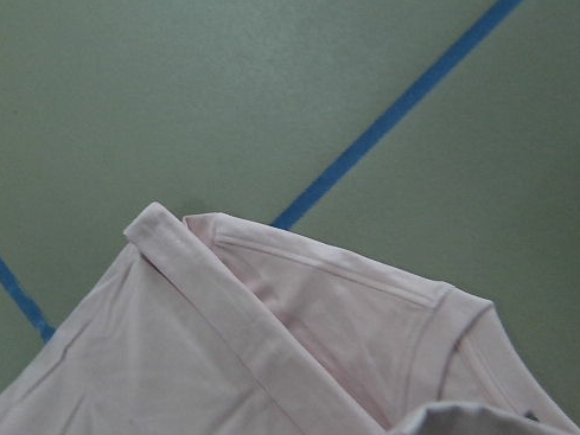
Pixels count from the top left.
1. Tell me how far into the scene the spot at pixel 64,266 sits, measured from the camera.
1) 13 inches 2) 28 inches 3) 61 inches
1) 13 inches
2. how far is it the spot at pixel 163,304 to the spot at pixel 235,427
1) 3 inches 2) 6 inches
1) 3 inches
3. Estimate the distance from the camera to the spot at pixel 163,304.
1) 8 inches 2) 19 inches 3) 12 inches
3) 12 inches
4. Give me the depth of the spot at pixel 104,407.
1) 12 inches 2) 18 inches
1) 12 inches
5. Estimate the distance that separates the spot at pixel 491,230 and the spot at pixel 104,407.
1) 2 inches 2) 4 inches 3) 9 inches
3) 9 inches
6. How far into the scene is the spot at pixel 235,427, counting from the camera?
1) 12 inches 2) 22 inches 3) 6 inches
1) 12 inches
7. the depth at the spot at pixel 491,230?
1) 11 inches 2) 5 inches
1) 11 inches
